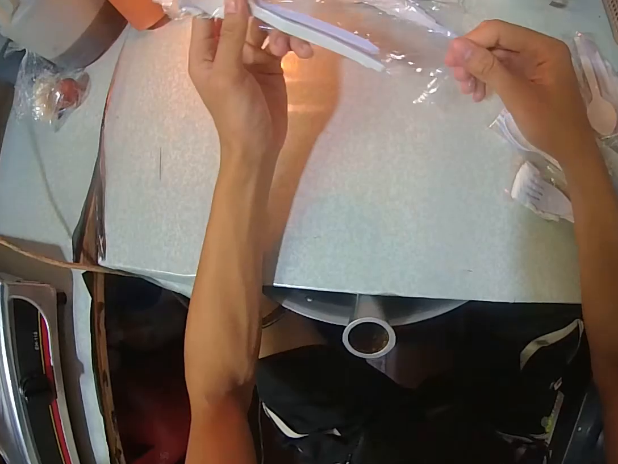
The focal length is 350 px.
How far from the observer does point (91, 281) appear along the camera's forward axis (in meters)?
0.39

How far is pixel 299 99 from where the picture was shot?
0.36 meters

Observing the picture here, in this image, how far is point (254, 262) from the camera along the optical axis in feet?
1.03

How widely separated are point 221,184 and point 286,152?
98mm

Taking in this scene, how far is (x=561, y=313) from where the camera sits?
18.48 inches

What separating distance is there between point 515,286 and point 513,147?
0.14 m

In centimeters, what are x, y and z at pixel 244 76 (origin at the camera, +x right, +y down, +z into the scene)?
(-4.7, -10.7, 22.3)

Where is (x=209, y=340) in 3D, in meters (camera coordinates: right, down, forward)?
(-0.096, 0.100, 0.308)

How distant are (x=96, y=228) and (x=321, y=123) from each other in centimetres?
31.0

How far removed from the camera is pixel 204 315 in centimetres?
30.7

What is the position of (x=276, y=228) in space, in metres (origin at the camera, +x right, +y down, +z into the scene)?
(-0.032, -0.004, 0.347)

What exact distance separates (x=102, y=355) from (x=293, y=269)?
0.30 meters

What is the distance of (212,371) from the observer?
310 mm

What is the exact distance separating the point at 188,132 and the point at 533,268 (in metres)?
0.41

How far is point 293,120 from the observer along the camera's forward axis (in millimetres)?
354

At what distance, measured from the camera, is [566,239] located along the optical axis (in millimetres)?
287

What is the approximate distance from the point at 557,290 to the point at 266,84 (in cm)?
34.5

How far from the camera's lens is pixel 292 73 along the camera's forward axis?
1.179 ft
